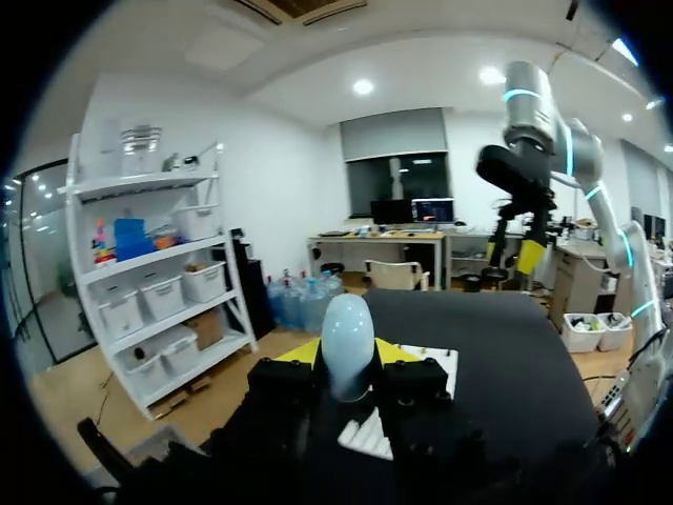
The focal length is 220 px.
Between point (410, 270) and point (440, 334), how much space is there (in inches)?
44.38

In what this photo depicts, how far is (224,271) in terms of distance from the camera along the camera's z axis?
61.26 inches

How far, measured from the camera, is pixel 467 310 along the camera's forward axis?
0.618 metres

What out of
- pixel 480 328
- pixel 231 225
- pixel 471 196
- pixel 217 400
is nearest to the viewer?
pixel 480 328

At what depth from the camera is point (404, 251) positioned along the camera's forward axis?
9.053ft

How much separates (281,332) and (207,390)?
0.928 meters

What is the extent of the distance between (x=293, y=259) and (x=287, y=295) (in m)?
0.848

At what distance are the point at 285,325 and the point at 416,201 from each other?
2170mm

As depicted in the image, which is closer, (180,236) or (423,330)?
(423,330)

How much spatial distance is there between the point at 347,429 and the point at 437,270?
232.1cm

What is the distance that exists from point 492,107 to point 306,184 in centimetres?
287.7

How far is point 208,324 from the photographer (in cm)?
140.8

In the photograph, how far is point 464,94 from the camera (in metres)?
1.848

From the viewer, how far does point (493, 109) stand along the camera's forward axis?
205.1 cm

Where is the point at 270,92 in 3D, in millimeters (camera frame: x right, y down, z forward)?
(-807, -1751, 1771)

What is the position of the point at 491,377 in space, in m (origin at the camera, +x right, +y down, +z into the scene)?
(0.296, 0.246, 0.331)

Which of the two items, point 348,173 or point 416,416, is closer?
point 416,416

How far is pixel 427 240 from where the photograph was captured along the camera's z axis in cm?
223.2

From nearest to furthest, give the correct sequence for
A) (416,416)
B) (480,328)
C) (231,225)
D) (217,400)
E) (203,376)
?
(416,416)
(480,328)
(217,400)
(203,376)
(231,225)

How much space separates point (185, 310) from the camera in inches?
43.72

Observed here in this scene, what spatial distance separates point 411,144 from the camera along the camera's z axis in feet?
9.028

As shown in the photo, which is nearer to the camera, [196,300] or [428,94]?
[196,300]

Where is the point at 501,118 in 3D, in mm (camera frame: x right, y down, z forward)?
(2124, -1907, 2038)
